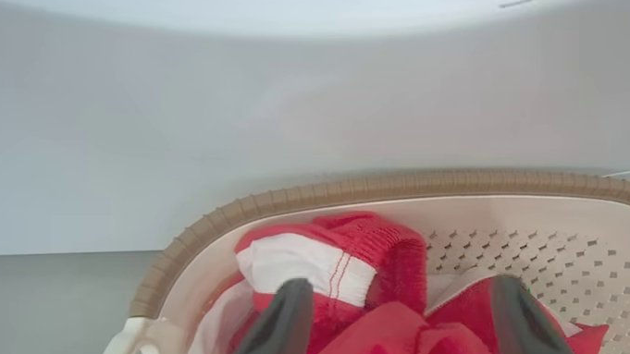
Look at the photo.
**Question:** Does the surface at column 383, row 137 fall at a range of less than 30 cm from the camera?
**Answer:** Yes.

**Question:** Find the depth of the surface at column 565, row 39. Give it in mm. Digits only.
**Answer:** 153

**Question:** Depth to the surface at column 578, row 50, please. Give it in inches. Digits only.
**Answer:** 6.2

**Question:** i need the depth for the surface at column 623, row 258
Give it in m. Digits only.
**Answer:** 0.235

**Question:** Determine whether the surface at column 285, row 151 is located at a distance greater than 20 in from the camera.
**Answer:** No.

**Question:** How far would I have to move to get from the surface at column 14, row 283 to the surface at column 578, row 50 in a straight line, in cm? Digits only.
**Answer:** 41.1

